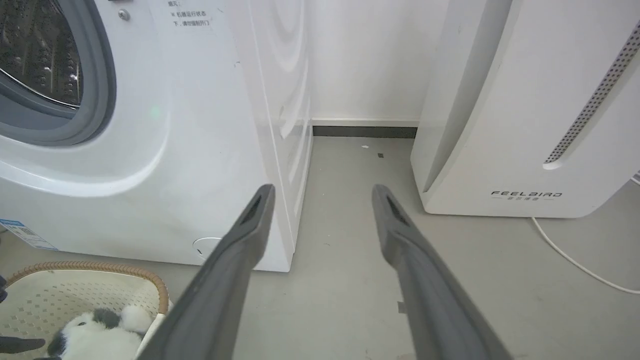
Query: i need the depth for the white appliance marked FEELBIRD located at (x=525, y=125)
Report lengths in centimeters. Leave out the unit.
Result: 38.7
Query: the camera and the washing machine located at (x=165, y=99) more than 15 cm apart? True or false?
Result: True
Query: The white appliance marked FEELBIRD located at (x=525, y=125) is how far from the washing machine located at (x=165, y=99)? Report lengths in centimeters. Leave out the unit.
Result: 51.0
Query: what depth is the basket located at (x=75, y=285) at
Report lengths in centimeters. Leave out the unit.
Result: 39.4
